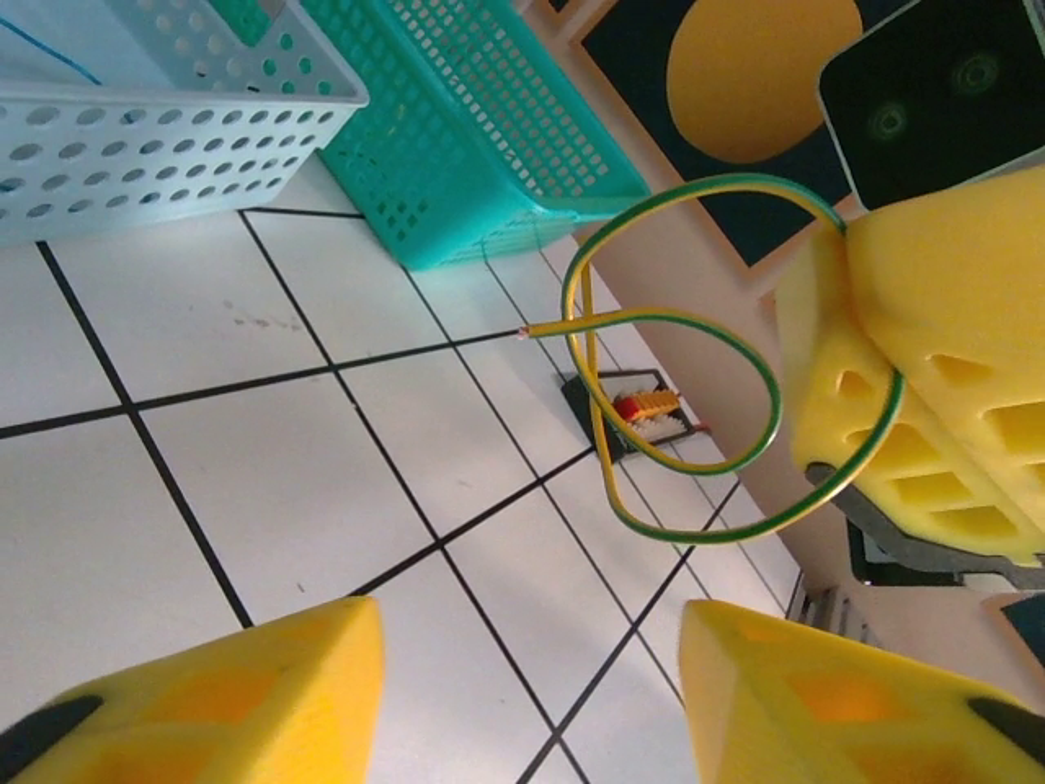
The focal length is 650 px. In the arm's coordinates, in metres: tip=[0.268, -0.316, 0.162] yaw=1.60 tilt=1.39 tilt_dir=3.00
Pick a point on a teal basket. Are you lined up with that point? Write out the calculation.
Teal basket: pixel (477, 155)
Spot straight below the gripper: below the picture
Gap right in the picture ≈ 0.007 m
Gap up in the picture ≈ 0.281 m
Picture right, in the arm's axes = (cos(yaw), sin(yaw)) = (cos(1.60), sin(1.60)) = (-0.029, 1.000)
Picture up, in the arm's axes = (-sin(yaw), cos(yaw)) = (-1.000, -0.029)
Move = gap right × picture right + gap up × picture up = 0.007 × (-0.029, 1.000) + 0.281 × (-1.000, -0.029) = (-0.281, -0.001) m
Goal = tip + move = (0.268, -0.316) + (-0.281, -0.001) = (-0.013, -0.317) m
Distance to move = √((-0.281)² + (-0.001)²) = 0.281 m
Lined up (within 0.02 m)? 0.281 ≥ 0.02, so no
